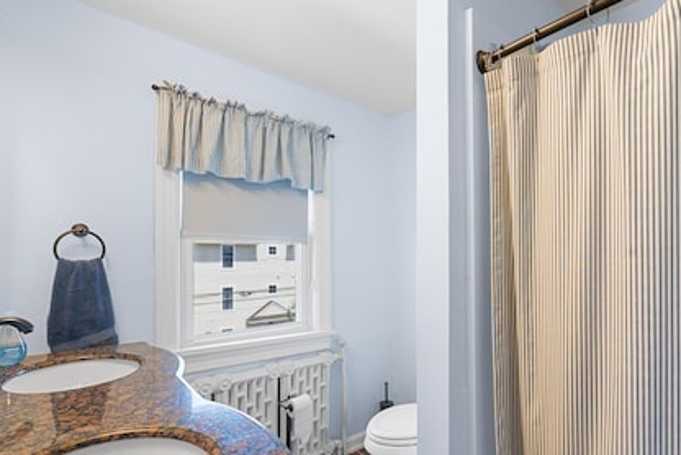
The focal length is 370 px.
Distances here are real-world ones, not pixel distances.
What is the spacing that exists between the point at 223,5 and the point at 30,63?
0.78 meters

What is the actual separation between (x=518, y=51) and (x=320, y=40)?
117cm

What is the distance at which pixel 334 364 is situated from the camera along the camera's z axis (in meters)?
2.38

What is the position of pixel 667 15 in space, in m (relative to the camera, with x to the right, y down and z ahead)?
(0.65, -0.42, 0.68)

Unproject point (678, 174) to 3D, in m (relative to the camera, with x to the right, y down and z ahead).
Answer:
(0.68, -0.11, 0.66)

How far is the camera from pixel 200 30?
1935 mm

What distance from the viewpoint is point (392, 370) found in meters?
2.61

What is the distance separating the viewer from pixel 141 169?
1.93m

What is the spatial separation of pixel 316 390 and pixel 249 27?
195 centimetres

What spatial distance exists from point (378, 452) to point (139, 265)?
4.63ft

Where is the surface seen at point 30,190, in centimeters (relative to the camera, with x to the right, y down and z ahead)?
(-118, -13, 169)

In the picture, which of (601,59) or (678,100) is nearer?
(678,100)

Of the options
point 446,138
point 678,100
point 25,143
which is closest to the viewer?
point 678,100

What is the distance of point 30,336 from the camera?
1665 millimetres

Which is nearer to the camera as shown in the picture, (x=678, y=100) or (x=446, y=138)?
(x=678, y=100)

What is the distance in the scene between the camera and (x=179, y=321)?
1.97 meters

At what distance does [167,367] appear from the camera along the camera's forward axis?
1.28 m

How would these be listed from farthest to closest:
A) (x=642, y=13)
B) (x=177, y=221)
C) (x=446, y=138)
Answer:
(x=177, y=221)
(x=642, y=13)
(x=446, y=138)

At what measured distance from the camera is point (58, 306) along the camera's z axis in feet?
5.34

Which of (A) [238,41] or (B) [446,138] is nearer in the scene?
(B) [446,138]

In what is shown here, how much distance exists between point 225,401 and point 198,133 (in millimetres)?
1366

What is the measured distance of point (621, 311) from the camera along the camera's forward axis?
70cm

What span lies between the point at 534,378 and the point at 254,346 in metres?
1.58
